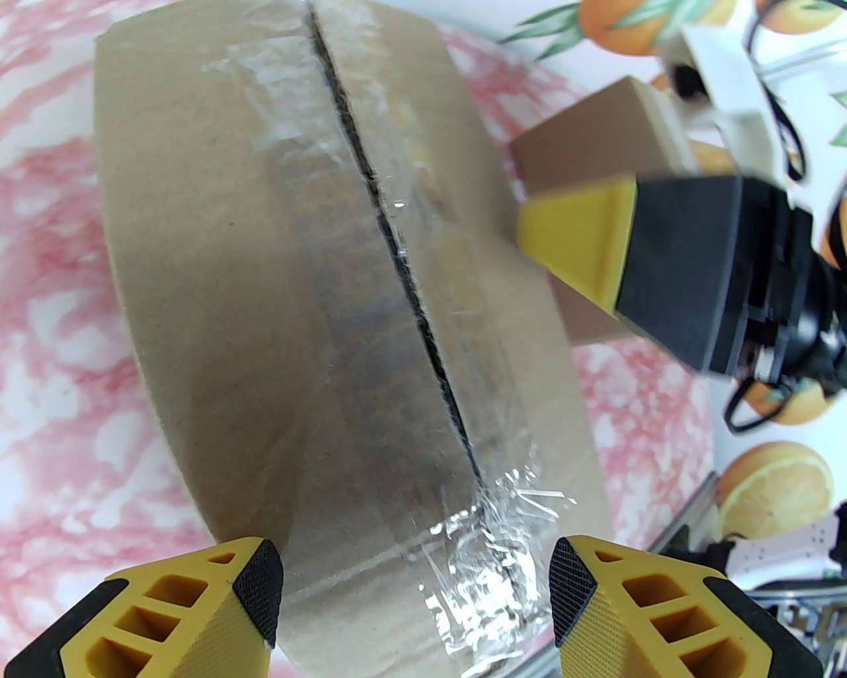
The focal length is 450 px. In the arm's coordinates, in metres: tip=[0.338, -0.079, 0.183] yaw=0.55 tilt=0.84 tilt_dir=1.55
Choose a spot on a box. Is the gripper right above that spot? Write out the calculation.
Box: at (624, 128)
Where the gripper would land: (231, 472)
Gap right in the image ~ 0.264 m
Gap up in the image ~ 0.278 m
Image right, in the arm's axes = (cos(yaw), sin(yaw)) = (cos(0.55), sin(0.55)) = (0.853, 0.523)
Image up, in the arm's axes = (-sin(yaw), cos(yaw)) = (-0.523, 0.853)
Move = gap right * image right + gap up * image up = 0.264 * (0.853, 0.523) + 0.278 * (-0.523, 0.853) = (0.080, 0.375) m
Target = tip + move = (0.338, -0.079) + (0.080, 0.375) = (0.418, 0.296) m
Distance to move = sqrt(0.080**2 + 0.375**2) = 0.383 m
Lined up (within 0.02 m)? 0.383 >= 0.02, so no
